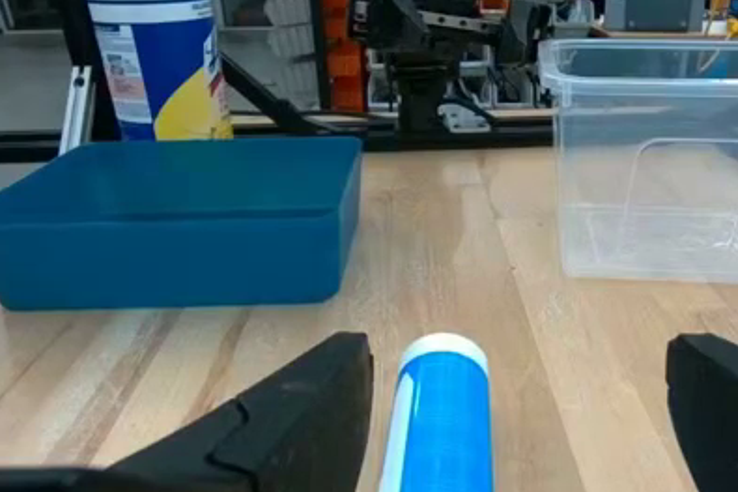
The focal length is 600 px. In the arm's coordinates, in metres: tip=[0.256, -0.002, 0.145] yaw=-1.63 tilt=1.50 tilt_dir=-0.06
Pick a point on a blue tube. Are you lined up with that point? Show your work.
Blue tube: pixel (443, 453)
Going straight down, the gripper lands: below the image
Gap right in the image ≈ -0.020 m
Gap up in the image ≈ 0.089 m
Image right, in the arm's axes = (cos(yaw), sin(yaw)) = (cos(-1.63), sin(-1.63)) = (-0.059, -0.998)
Image up, in the arm's axes = (-sin(yaw), cos(yaw)) = (0.998, -0.059)
Move = gap right · image right + gap up · image up = -0.020 · (-0.059, -0.998) + 0.089 · (0.998, -0.059) = (0.090, 0.015) m
Target = tip + move = (0.256, -0.002) + (0.090, 0.015) = (0.346, 0.013) m
Distance to move = √(0.090² + 0.015²) = 0.091 m
Lined up (within 0.02 m)? 0.091 ≥ 0.02, so no
